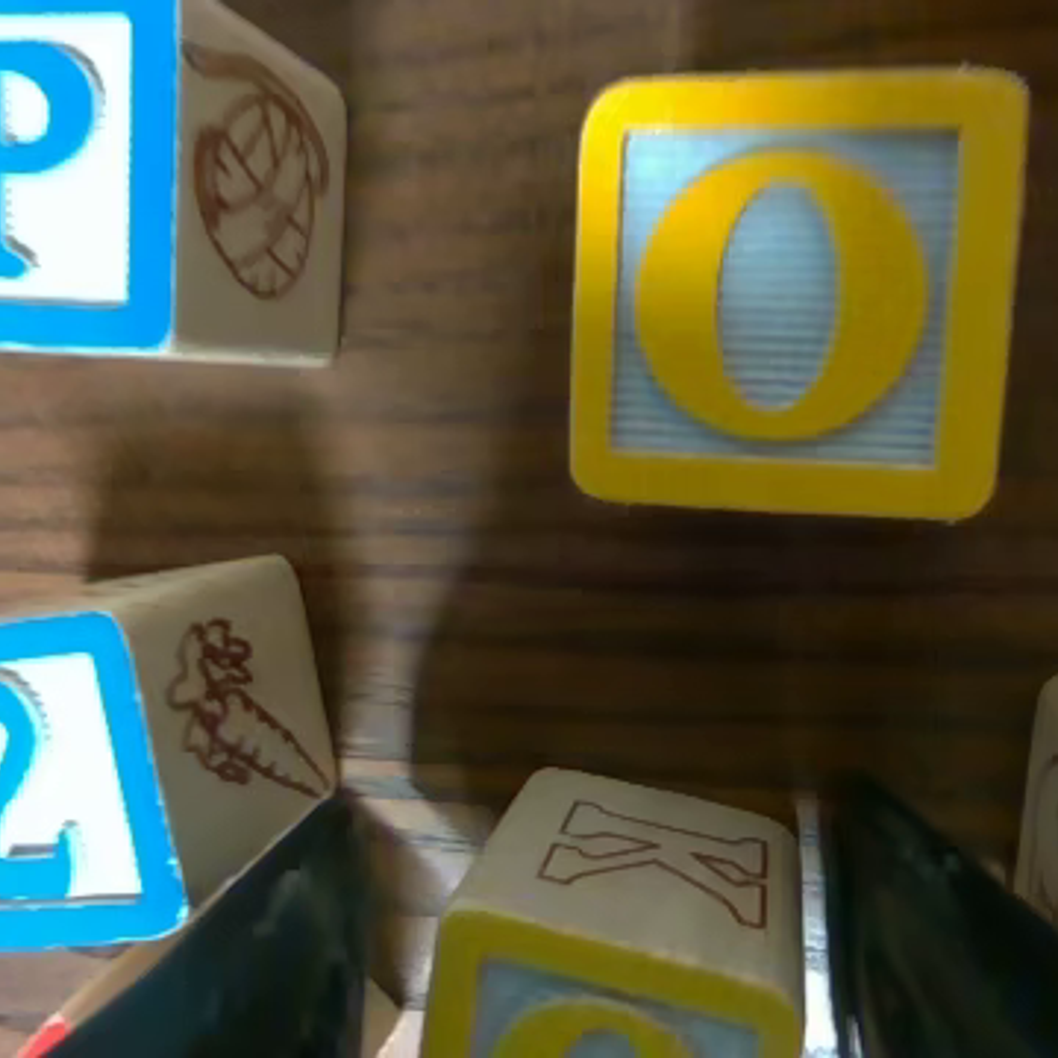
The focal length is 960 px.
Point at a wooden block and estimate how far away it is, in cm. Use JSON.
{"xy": [624, 927], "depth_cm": 7.6}
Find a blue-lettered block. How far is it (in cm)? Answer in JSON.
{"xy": [95, 724], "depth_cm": 8.2}
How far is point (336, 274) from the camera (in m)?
0.10
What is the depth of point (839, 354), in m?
0.07
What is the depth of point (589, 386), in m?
0.07
